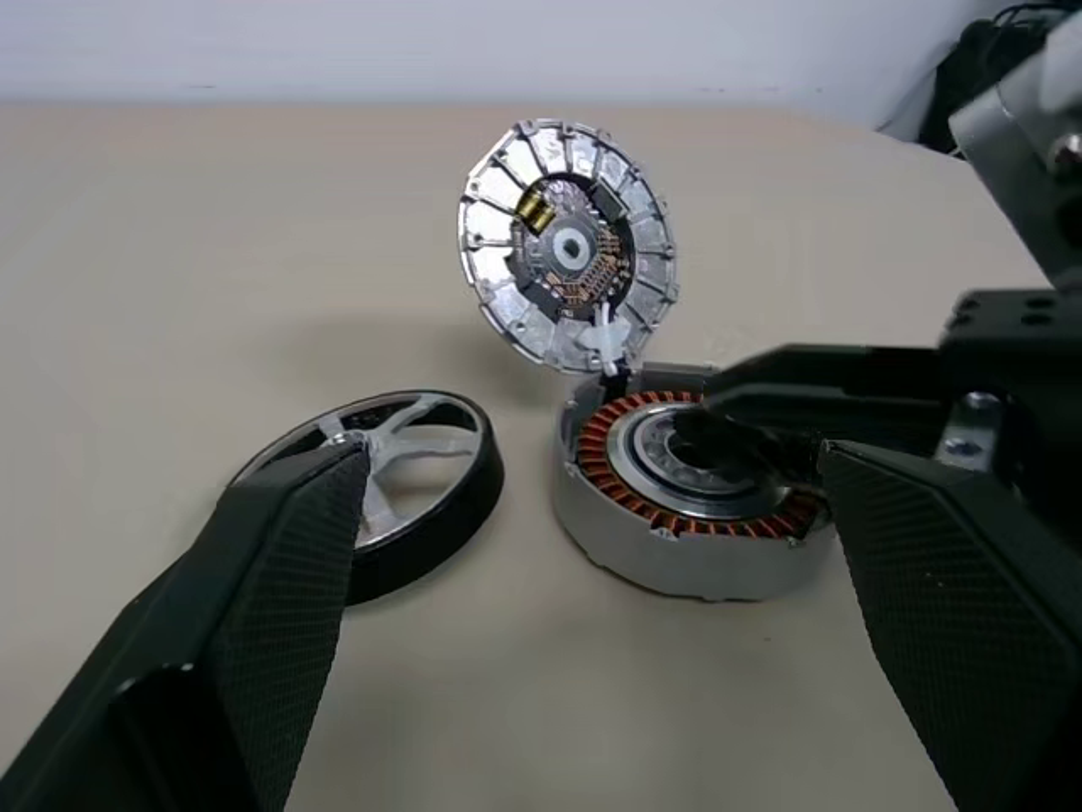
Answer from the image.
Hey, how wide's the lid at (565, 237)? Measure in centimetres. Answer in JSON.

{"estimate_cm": 9}

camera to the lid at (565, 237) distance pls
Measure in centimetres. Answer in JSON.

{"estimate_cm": 24}

